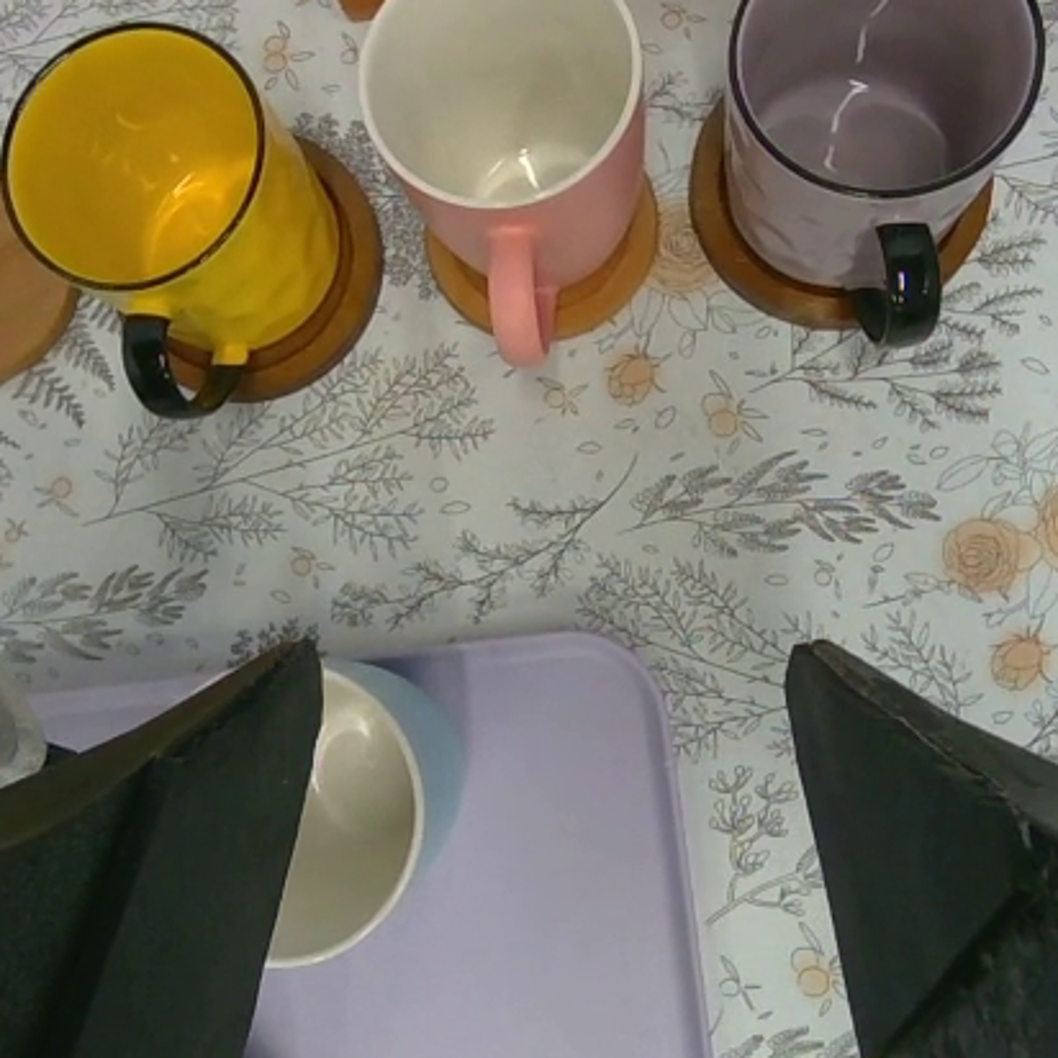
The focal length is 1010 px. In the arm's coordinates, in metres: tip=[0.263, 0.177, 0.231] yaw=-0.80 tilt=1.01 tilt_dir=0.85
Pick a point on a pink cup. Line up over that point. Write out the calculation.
Pink cup: pixel (502, 55)
Spot straight below the gripper: (639, 670)
Gap right in the picture ≈ -0.038 m
Gap up in the picture ≈ 0.200 m
Picture right, in the arm's axes = (cos(yaw), sin(yaw)) = (cos(-0.80), sin(-0.80)) = (0.697, -0.717)
Picture up, in the arm's axes = (-sin(yaw), cos(yaw)) = (0.717, 0.697)
Move = gap right × picture right + gap up × picture up = -0.038 × (0.697, -0.717) + 0.200 × (0.717, 0.697) = (0.117, 0.167) m
Goal = tip + move = (0.263, 0.177) + (0.117, 0.167) = (0.380, 0.344) m
Length of the move = √(0.117² + 0.167²) = 0.204 m
Lined up before the move (within 0.02 m)? 0.204 ≥ 0.02, so no
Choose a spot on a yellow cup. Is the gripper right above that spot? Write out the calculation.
Yellow cup: pixel (157, 183)
Spot straight below the gripper: (639, 670)
Gap right in the picture ≈ -0.177 m
Gap up in the picture ≈ 0.183 m
Picture right, in the arm's axes = (cos(yaw), sin(yaw)) = (cos(-0.80), sin(-0.80)) = (0.697, -0.717)
Picture up, in the arm's axes = (-sin(yaw), cos(yaw)) = (0.717, 0.697)
Move = gap right × picture right + gap up × picture up = -0.177 × (0.697, -0.717) + 0.183 × (0.717, 0.697) = (0.008, 0.254) m
Goal = tip + move = (0.263, 0.177) + (0.008, 0.254) = (0.271, 0.431) m
Length of the move = √(0.008² + 0.254²) = 0.254 m
Lined up (within 0.02 m)? 0.254 ≥ 0.02, so no
